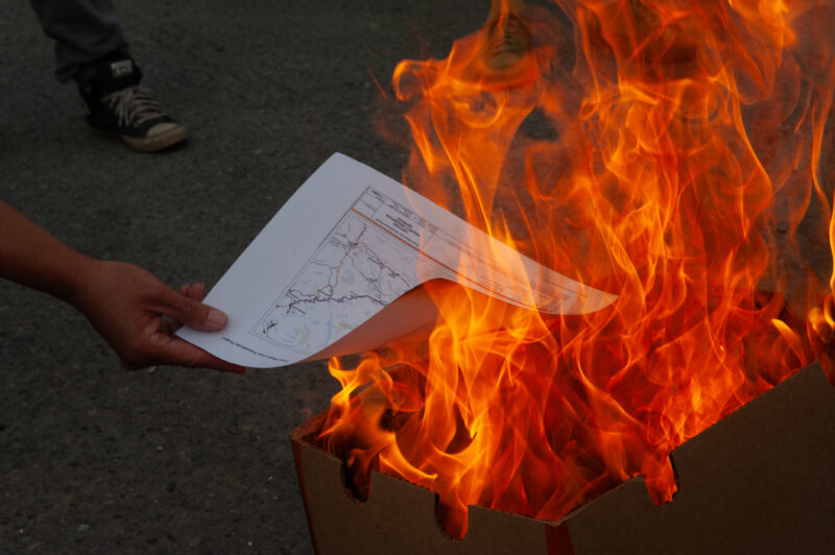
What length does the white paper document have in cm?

32.0 centimetres

